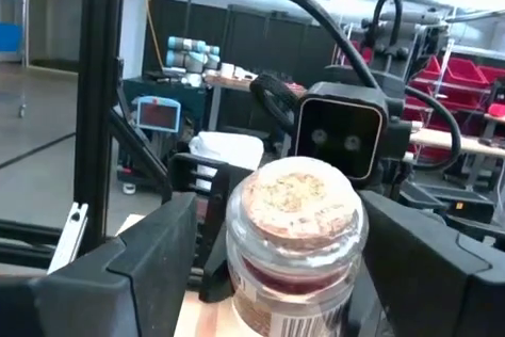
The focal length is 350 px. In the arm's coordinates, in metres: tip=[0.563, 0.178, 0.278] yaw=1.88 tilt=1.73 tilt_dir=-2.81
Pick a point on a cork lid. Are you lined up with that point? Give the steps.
Cork lid: at (303, 205)
Going straight down, the gripper lands at: (271, 204)
Offset right in the picture ≈ 0.006 m
Offset up in the picture ≈ -0.017 m
Picture right, in the arm's axes = (cos(yaw), sin(yaw)) = (cos(1.88), sin(1.88)) = (-0.304, 0.953)
Picture up, in the arm's axes = (-sin(yaw), cos(yaw)) = (-0.953, -0.304)
Move = offset right × picture right + offset up × picture up = 0.006 × (-0.304, 0.953) + (-0.017) × (-0.953, -0.304) = (0.014, 0.011) m
New position = tip + move = (0.563, 0.178) + (0.014, 0.011) = (0.577, 0.189) m
Length of the move = √(0.014² + 0.011²) = 0.018 m
Lined up (within 0.02 m)? 0.018 < 0.02, so yes
